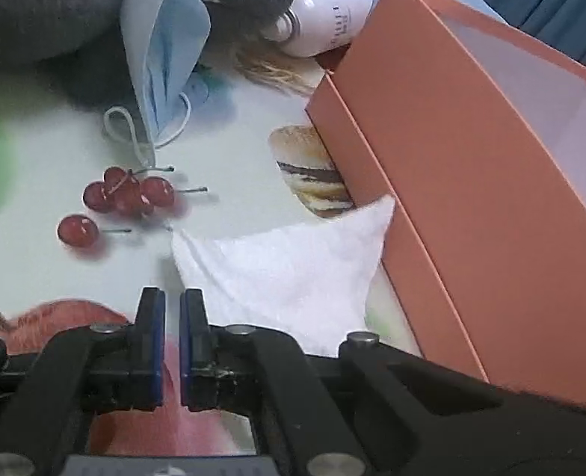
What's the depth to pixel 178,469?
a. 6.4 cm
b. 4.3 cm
a
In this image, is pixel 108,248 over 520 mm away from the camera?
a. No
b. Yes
a
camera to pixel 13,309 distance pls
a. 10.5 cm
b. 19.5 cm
b
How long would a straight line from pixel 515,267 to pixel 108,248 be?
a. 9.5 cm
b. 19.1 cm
b
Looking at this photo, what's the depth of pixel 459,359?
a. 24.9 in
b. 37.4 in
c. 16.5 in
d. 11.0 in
d
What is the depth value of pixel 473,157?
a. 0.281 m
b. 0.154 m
a
